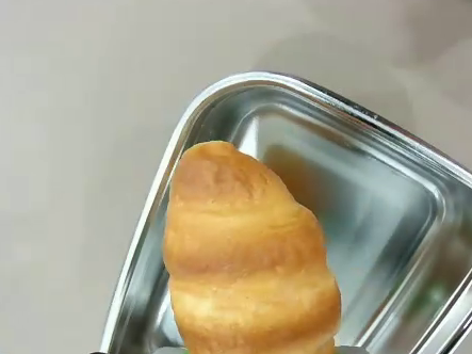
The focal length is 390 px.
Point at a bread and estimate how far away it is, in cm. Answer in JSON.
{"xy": [256, 296], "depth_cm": 8.9}
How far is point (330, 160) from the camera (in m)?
0.166
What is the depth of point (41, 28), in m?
0.163
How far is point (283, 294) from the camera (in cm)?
9.0
